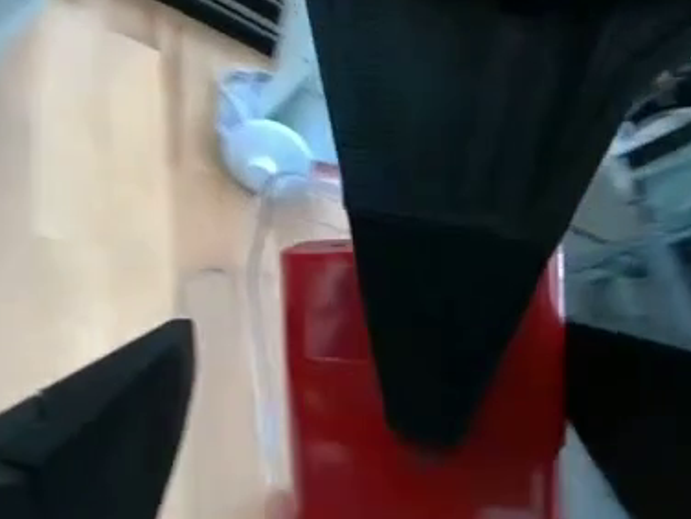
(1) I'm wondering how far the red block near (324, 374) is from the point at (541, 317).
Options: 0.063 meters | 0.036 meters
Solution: 0.036 meters
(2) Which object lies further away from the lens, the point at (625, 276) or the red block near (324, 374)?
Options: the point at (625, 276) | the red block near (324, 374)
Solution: the point at (625, 276)
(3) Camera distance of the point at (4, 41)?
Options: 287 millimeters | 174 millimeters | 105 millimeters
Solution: 287 millimeters
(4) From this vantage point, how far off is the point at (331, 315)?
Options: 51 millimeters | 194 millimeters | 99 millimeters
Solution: 99 millimeters
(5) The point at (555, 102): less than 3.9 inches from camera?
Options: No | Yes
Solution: Yes
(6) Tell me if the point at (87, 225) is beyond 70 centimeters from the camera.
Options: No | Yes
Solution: No
